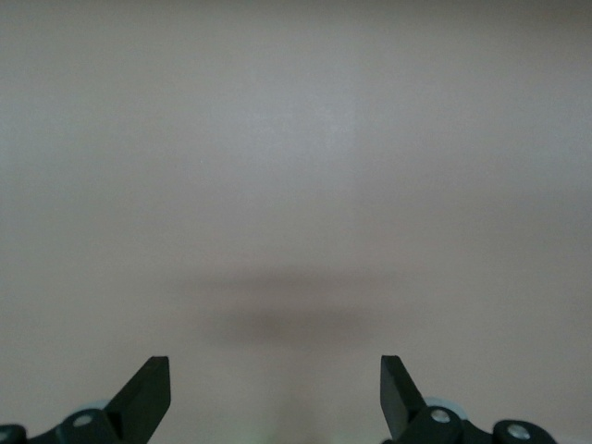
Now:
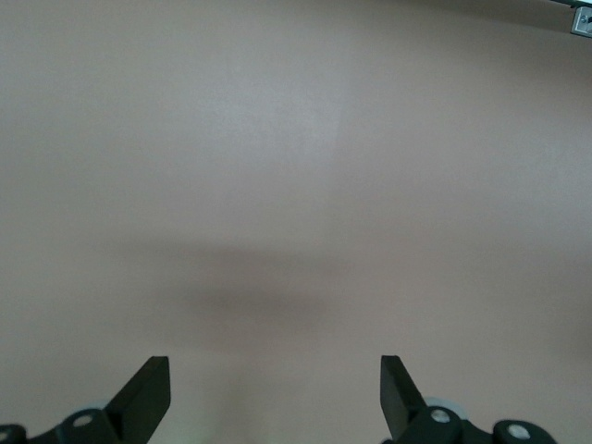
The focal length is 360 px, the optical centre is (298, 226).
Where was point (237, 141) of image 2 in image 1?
[261, 146]
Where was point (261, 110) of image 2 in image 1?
[279, 113]
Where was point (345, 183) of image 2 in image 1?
[370, 169]
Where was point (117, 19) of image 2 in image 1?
[142, 55]
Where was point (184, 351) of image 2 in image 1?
[239, 351]
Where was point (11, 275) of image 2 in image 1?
[81, 295]
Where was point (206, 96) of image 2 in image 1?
[228, 109]
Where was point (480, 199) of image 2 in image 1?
[512, 164]
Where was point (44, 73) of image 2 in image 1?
[88, 114]
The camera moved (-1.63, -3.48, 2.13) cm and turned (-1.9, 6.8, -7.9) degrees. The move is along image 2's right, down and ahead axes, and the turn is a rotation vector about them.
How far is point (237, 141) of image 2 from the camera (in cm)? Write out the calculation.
Match in image 1: (261, 146)
Lens distortion: small
Without the rotation = (261, 146) rotated by (1.9, -6.8, 7.9) degrees = (229, 124)
Shift in y = 124 - 141 = -17 px
Pixels from centre = 124 - 226 = -102 px
Depth = (focal length * move down - pixels from centre * move ahead) / shift = (360 * (-3.48) - (-102) * 2.13) / (-17) = (-1252.8 - (-217.26)) / (-17) = -1035.54 / (-17) = 60.9 cm
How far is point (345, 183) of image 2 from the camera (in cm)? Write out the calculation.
Match in image 1: (370, 169)
Lens distortion: small
Without the rotation = (370, 169) rotated by (1.9, -6.8, 7.9) degrees = (335, 165)
Shift in y = 165 - 183 = -18 px
Pixels from centre = 165 - 226 = -61 px
Depth = (focal length * move down - pixels from centre * move ahead) / shift = (360 * (-3.48) - (-61) * 2.13) / (-18) = (-1252.8 - (-129.93)) / (-18) = -1122.87 / (-18) = 62.4 cm
